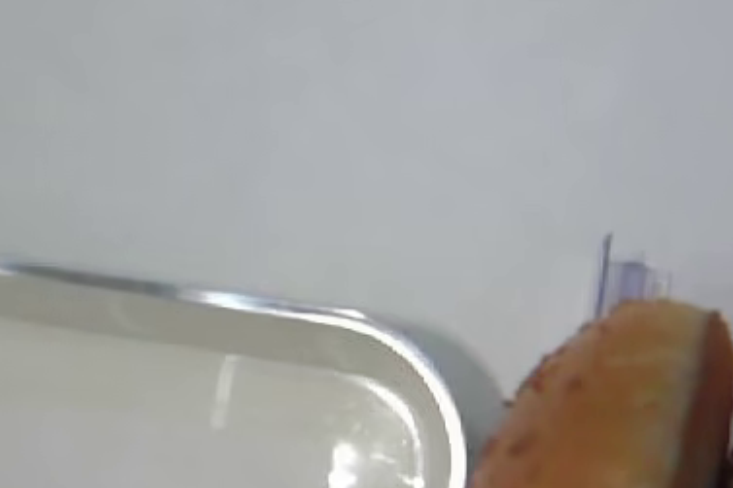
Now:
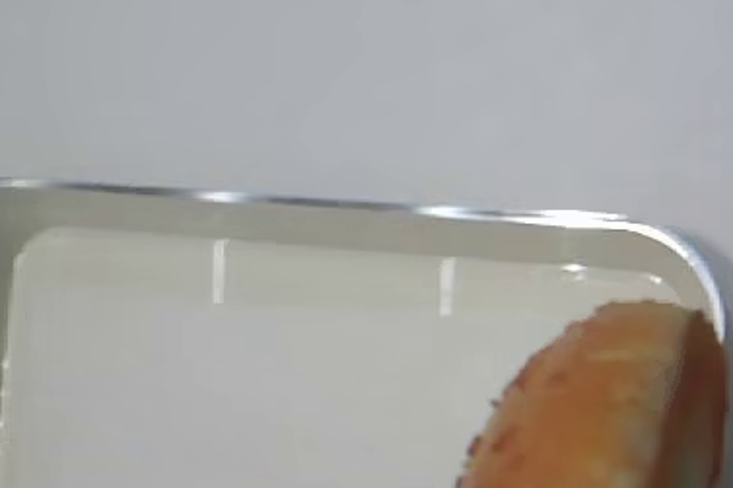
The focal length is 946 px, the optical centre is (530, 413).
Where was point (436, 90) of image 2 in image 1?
[105, 110]
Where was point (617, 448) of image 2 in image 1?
moved
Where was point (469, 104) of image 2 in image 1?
[150, 133]
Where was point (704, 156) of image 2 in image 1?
[456, 236]
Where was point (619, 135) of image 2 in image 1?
[349, 197]
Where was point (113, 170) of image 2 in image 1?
out of view
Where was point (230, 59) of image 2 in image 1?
out of view
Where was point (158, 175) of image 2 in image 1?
out of view
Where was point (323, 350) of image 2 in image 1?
out of view
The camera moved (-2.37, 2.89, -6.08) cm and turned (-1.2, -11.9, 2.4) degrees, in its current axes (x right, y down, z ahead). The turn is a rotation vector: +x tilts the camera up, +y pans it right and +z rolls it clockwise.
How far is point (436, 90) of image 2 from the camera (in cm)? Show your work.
In image 1: (105, 110)
Lens distortion: small
Without the rotation = (105, 110) rotated by (1.2, 11.9, -2.4) degrees = (310, 122)
Shift in x = 310 - 436 = -126 px
Pixels from centre = 310 - 530 = -220 px
Depth = (focal length × move right - pixels from centre × move ahead) / shift = (946 × (-2.37) - (-220) × (-6.08)) / (-126) = (-2242.02 - 1337.6) / (-126) = -3579.62 / (-126) = 28.4 cm
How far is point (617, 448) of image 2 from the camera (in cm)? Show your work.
In image 1: it moved, so can't triangulate
Depth by eye ≈ 9.8 cm
